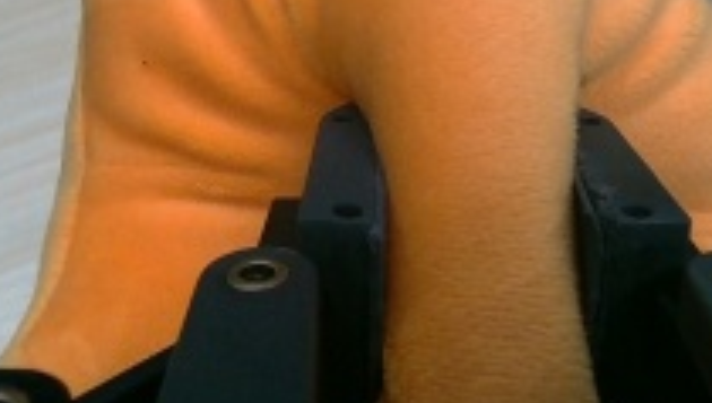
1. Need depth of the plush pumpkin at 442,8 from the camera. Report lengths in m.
about 0.088 m
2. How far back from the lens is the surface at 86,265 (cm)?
about 12.1 cm
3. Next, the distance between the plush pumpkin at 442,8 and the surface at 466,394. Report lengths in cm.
about 4.5 cm
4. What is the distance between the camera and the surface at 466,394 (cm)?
about 8.1 cm
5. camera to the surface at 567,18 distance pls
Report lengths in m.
about 0.090 m
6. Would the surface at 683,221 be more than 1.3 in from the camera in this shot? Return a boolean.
true
